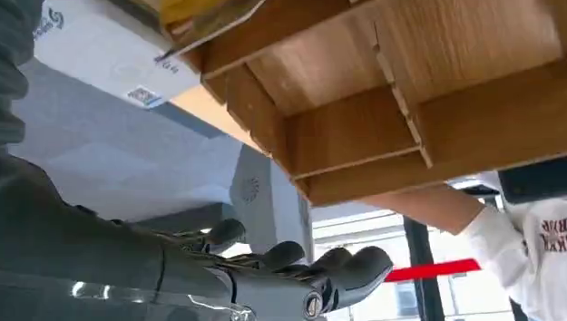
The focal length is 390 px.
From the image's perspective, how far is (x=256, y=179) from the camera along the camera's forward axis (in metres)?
1.496

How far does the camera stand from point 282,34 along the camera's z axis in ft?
0.664

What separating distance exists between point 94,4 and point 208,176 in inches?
104.17

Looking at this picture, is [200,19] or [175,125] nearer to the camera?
[200,19]

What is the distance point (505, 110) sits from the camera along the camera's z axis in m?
0.250

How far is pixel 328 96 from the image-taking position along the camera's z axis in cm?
28.9

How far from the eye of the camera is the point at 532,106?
24.3cm

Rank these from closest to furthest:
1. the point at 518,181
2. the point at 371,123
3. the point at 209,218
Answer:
the point at 371,123 → the point at 518,181 → the point at 209,218

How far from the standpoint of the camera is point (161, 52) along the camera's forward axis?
28.7cm

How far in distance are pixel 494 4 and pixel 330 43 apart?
0.097 m

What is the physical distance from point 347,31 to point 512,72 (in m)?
0.112

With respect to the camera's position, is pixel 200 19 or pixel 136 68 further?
pixel 136 68

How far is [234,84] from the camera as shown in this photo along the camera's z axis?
258 mm

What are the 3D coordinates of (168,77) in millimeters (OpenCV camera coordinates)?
(-93, -67, 317)

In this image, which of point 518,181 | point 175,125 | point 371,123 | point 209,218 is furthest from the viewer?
point 209,218

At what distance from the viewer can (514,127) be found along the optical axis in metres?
0.243

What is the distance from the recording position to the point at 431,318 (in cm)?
313.9

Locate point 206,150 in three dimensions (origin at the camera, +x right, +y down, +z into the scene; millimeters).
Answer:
(-481, -60, 2464)

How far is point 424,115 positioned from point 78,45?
248 millimetres

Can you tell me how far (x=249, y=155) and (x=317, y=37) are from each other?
4.311 feet

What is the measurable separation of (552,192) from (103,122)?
207.6cm

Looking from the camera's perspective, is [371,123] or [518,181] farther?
[518,181]

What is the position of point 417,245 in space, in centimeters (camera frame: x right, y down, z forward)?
(117.7, 74.5, 342.3)
